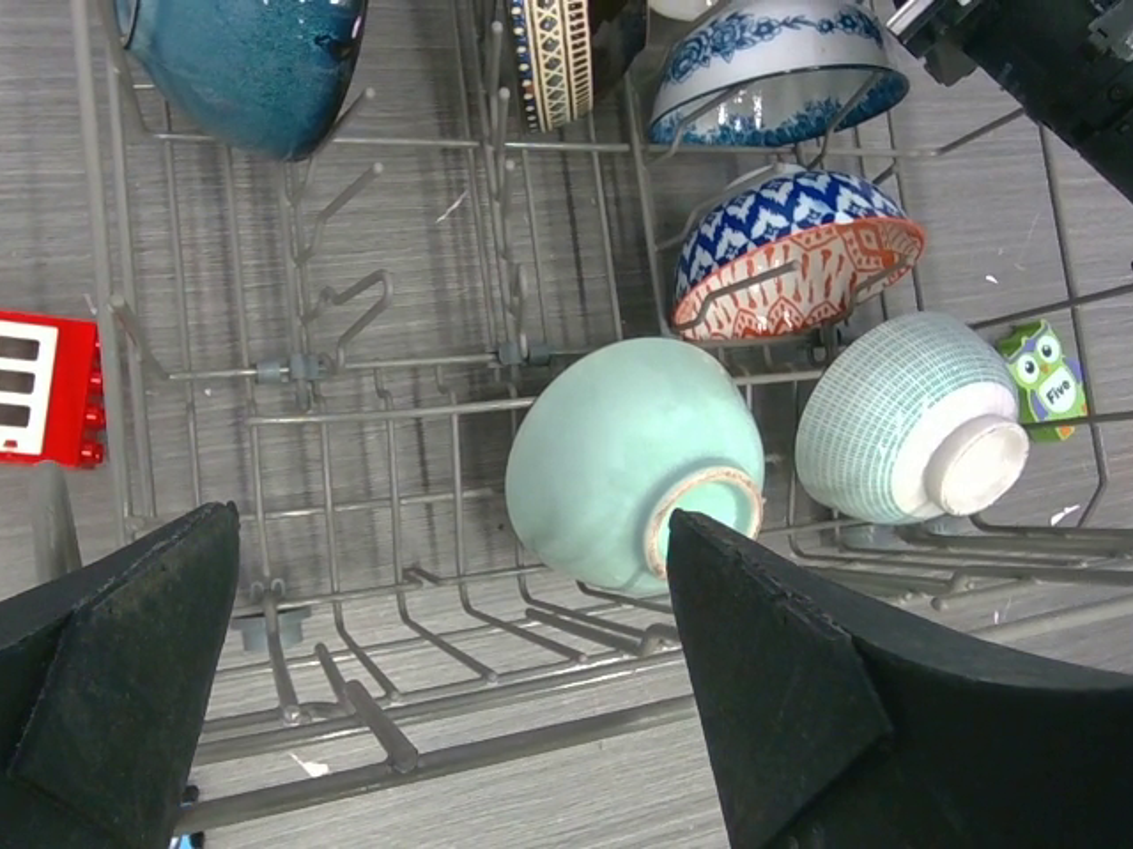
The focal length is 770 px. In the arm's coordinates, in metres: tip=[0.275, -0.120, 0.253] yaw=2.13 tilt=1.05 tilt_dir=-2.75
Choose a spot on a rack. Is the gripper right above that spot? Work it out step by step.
Rack: pixel (346, 317)
Spot straight below the gripper: (329, 535)
Gap right in the picture ~ 0.007 m
Gap up in the picture ~ 0.110 m
Picture right, in the arm's axes = (cos(yaw), sin(yaw)) = (cos(2.13), sin(2.13)) = (-0.531, 0.848)
Picture up, in the arm's axes = (-sin(yaw), cos(yaw)) = (-0.848, -0.531)
Move = gap right * picture right + gap up * picture up = 0.007 * (-0.531, 0.848) + 0.110 * (-0.848, -0.531) = (-0.097, -0.052) m
Goal = tip + move = (0.275, -0.120) + (-0.097, -0.052) = (0.178, -0.172) m
Distance to move = sqrt((-0.097)**2 + (-0.052)**2) = 0.110 m
Lined up (within 0.02 m)? 0.110 >= 0.02, so no
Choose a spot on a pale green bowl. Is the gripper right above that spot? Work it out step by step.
Pale green bowl: pixel (638, 441)
Spot straight below the gripper: (329, 535)
Gap right in the picture ~ 0.109 m
Gap up in the picture ~ 0.036 m
Picture right, in the arm's axes = (cos(yaw), sin(yaw)) = (cos(2.13), sin(2.13)) = (-0.531, 0.848)
Picture up, in the arm's axes = (-sin(yaw), cos(yaw)) = (-0.848, -0.531)
Move = gap right * picture right + gap up * picture up = 0.109 * (-0.531, 0.848) + 0.036 * (-0.848, -0.531) = (-0.088, 0.073) m
Goal = tip + move = (0.275, -0.120) + (-0.088, 0.073) = (0.187, -0.047) m
Distance to move = sqrt((-0.088)**2 + 0.073**2) = 0.114 m
Lined up (within 0.02 m)? 0.114 >= 0.02, so no
